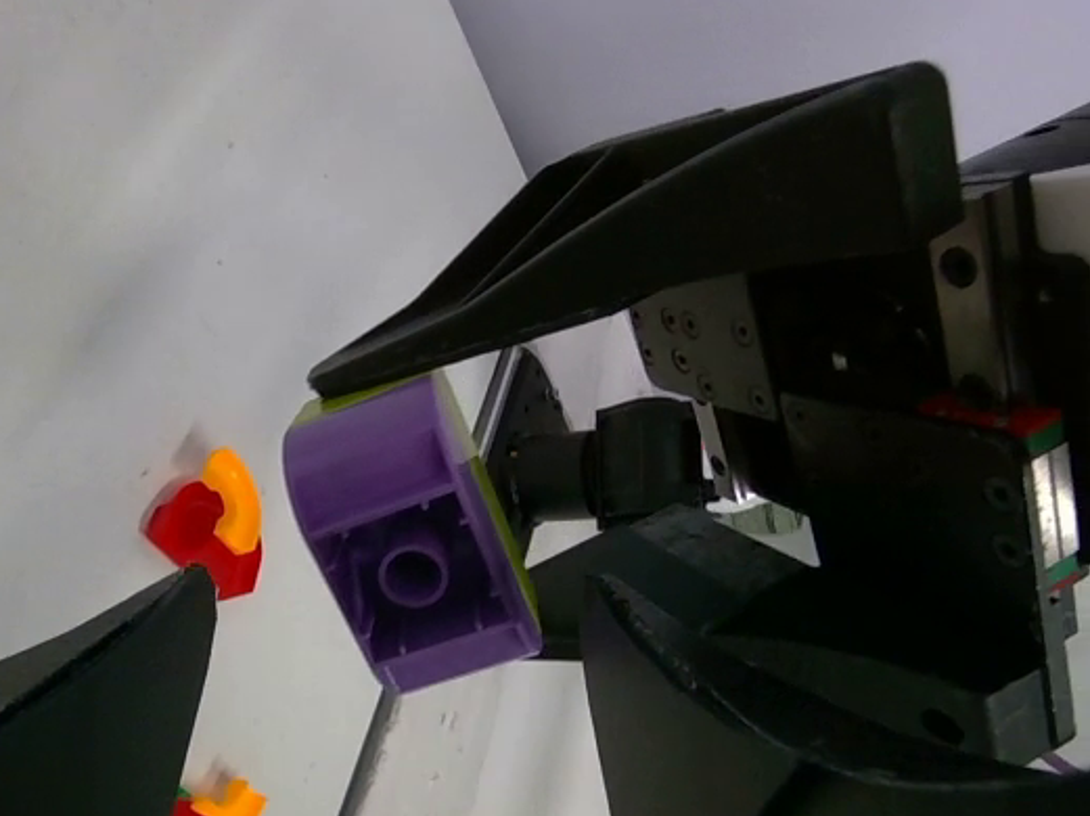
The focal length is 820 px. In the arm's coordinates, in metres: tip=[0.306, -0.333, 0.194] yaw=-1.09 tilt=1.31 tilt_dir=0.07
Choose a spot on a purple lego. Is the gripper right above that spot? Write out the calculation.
Purple lego: at (394, 509)
Spot straight below the gripper: (341, 587)
Error right in the image ≈ -0.001 m
Error up in the image ≈ 0.014 m
Image right, in the arm's axes = (cos(yaw), sin(yaw)) = (cos(-1.09), sin(-1.09)) = (0.462, -0.887)
Image up, in the arm's axes = (-sin(yaw), cos(yaw)) = (0.887, 0.462)
Move = error right × image right + error up × image up = -0.001 × (0.462, -0.887) + 0.014 × (0.887, 0.462) = (0.012, 0.007) m
Goal = tip + move = (0.306, -0.333) + (0.012, 0.007) = (0.318, -0.326) m
Length of the move = √(0.012² + 0.007²) = 0.014 m
Lined up (within 0.02 m)? 0.014 < 0.02, so yes
